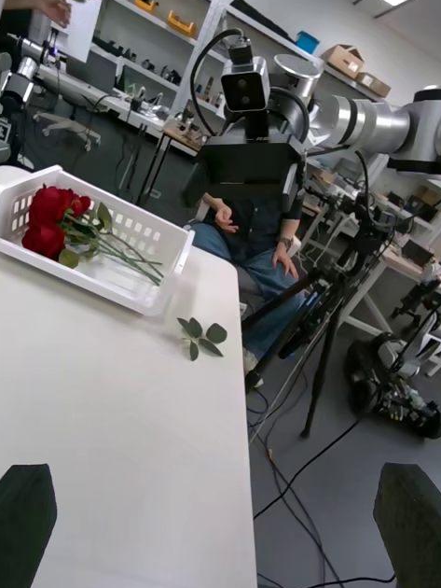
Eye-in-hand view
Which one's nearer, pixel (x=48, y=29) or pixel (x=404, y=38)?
pixel (x=48, y=29)
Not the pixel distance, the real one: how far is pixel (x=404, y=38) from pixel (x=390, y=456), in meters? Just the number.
4.8
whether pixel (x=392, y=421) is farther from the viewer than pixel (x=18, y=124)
yes
